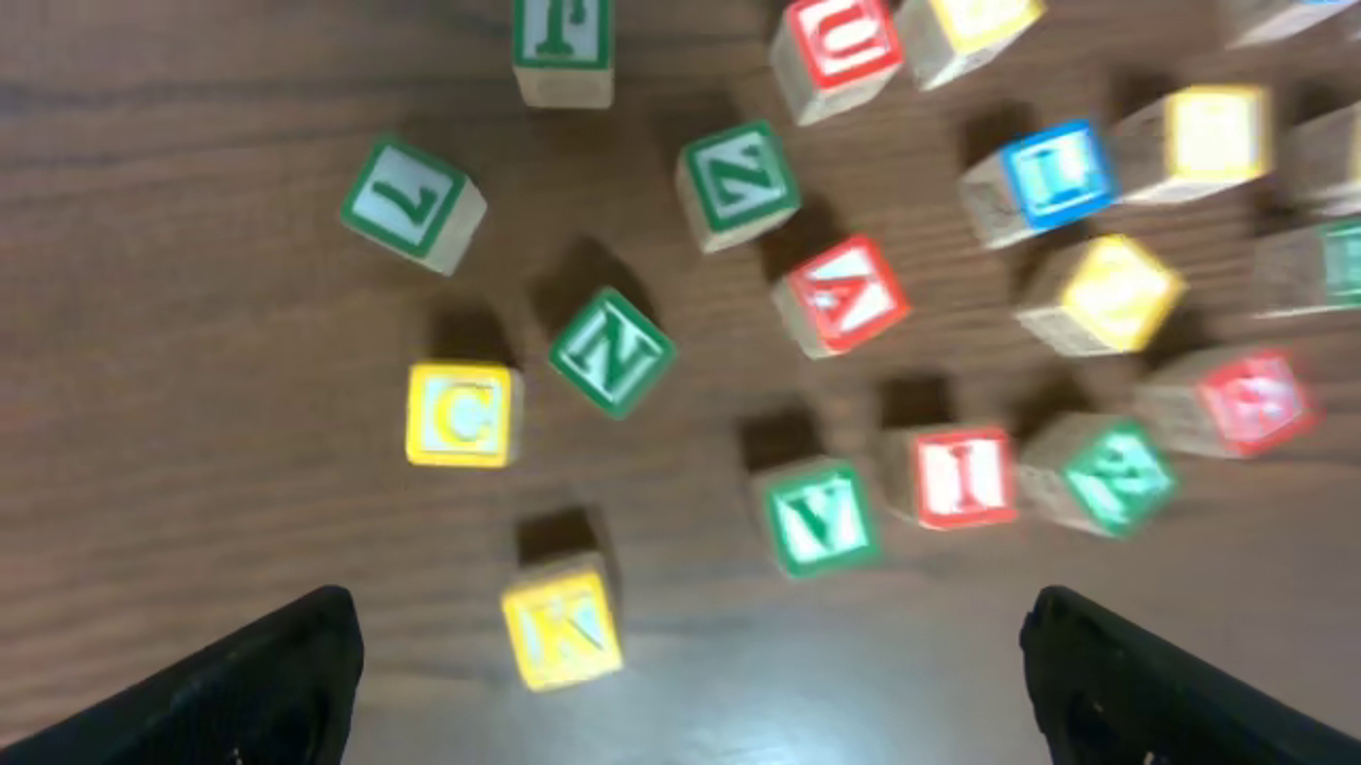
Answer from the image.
**Question:** Estimate the width of the red-faced cube at 838,298: is it above 0.07 meters? Answer yes or no.
**Answer:** no

**Question:** I need the yellow-faced cube at 464,394 at the red-faced cube at 838,298. Do I move it left or right in the picture?
**Answer:** right

**Question:** Hey, can you tell me if the yellow-faced cube at 464,394 is narrower than 0.02 meters? Answer yes or no.
**Answer:** no

